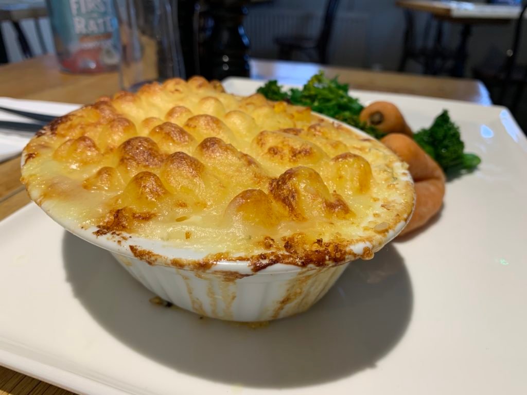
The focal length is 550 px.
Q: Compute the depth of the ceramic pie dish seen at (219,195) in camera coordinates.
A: 20 cm
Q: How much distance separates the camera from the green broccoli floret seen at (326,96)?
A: 36 cm
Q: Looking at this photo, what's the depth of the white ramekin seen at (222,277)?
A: 19 cm
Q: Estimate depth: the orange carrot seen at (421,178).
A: 31 cm
